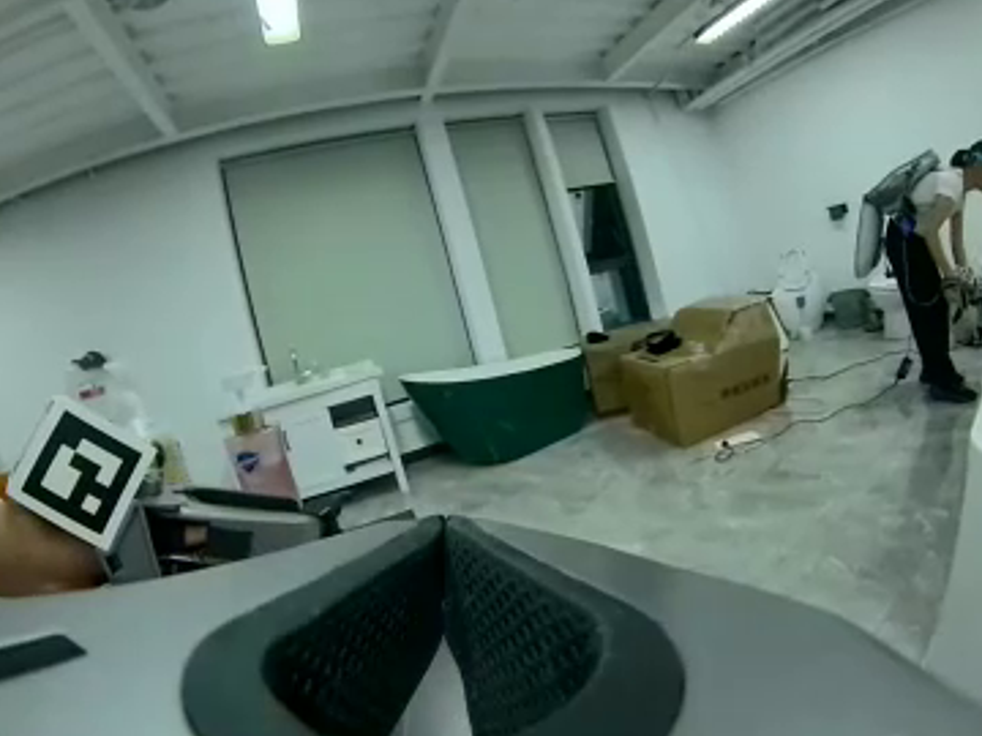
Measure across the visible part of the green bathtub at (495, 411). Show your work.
Real span ≈ 105.4 cm
Edges: (431, 422), (587, 396)
Span in the image = √((587 - 431)² + (422 - 396)²) = 158 px
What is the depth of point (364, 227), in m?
3.079
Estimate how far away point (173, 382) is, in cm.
257.9
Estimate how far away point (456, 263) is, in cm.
315.5
